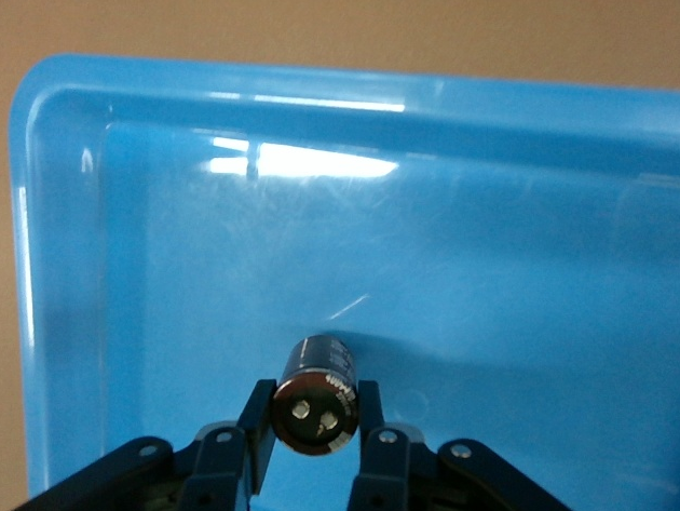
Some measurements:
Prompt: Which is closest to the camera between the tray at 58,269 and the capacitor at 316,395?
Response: It looks like the capacitor is nearer.

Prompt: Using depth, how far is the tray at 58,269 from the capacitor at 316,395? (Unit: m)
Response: I'd say 0.155 metres.

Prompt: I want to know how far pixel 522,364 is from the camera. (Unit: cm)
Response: Depth: 17.0 centimetres.

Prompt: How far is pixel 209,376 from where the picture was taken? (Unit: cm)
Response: It's 21.4 centimetres away.

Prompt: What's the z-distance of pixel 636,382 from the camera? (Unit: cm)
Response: Somewhere near 15.9 centimetres.

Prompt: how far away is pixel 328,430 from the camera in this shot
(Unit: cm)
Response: It's about 13.7 centimetres away.

